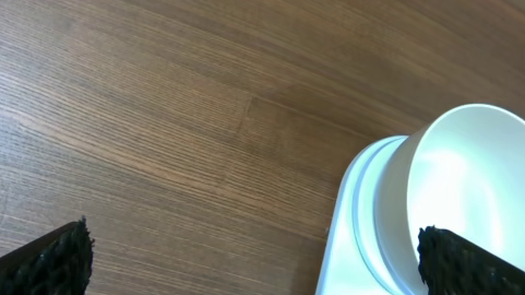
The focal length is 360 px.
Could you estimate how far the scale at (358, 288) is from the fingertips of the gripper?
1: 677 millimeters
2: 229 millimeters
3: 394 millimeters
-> 2: 229 millimeters
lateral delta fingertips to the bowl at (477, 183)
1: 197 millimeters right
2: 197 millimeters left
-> 1: 197 millimeters right
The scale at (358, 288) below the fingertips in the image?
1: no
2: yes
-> 2: yes
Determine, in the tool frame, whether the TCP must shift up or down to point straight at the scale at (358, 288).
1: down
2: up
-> 1: down
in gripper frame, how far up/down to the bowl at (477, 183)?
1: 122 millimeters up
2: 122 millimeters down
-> 2: 122 millimeters down
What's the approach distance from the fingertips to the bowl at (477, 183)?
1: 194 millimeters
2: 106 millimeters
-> 1: 194 millimeters
